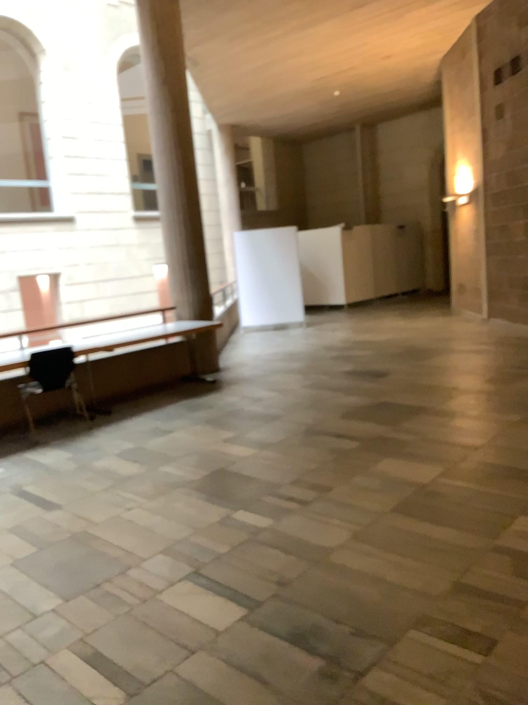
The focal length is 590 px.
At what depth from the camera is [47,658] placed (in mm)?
2320

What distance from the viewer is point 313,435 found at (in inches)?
186

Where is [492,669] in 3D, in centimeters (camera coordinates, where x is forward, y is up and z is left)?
(205, -110, -78)

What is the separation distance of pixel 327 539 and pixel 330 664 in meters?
0.94

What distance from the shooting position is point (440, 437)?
4387 mm

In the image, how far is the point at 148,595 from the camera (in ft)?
8.81

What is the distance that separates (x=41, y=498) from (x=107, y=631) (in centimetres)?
171

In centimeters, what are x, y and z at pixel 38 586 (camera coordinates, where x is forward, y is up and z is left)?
(285, -113, 109)

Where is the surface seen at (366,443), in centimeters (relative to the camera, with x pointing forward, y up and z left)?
(443, -69, -75)

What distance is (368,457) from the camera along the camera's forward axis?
4.16 m

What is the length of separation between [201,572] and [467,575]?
122cm

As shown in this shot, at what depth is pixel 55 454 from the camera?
15.9ft

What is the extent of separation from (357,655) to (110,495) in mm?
2192

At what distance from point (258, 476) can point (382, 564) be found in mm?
1380

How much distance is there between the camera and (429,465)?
154 inches

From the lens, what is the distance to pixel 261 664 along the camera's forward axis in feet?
7.11

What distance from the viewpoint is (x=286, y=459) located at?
4262 millimetres
